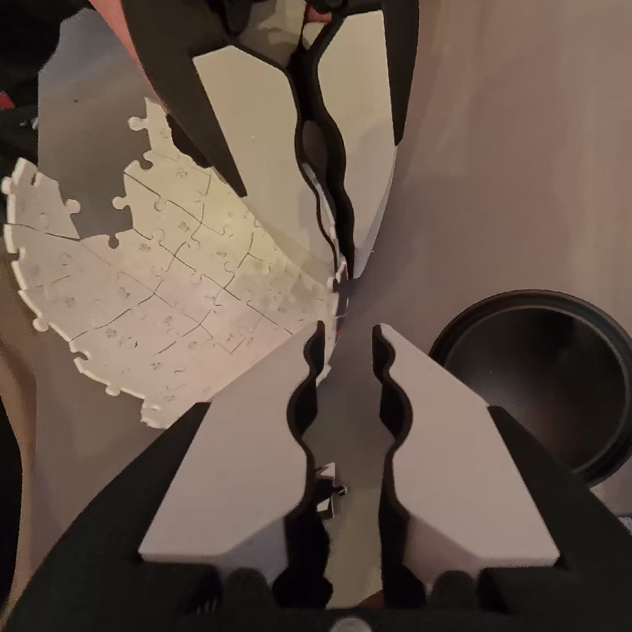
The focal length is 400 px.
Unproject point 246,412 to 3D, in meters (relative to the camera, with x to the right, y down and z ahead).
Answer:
(-0.015, 0.023, 0.092)

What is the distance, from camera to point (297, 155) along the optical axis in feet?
0.500

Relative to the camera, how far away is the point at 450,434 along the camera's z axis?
82mm

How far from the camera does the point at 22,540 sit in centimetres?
31.2

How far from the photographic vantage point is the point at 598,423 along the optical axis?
0.475 ft

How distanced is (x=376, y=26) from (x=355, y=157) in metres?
0.039

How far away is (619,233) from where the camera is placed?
0.168 meters

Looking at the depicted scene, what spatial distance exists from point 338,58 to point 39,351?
283 mm

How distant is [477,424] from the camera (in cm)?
8.4

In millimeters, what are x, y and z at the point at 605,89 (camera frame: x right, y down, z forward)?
(130, -99, 183)

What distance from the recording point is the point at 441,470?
0.240 feet

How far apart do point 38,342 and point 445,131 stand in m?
0.302

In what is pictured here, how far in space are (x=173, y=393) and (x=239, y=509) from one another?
126 millimetres

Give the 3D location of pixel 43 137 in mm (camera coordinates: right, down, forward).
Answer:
(-204, -131, 349)

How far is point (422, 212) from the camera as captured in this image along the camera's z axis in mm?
208

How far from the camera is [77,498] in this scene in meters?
0.268
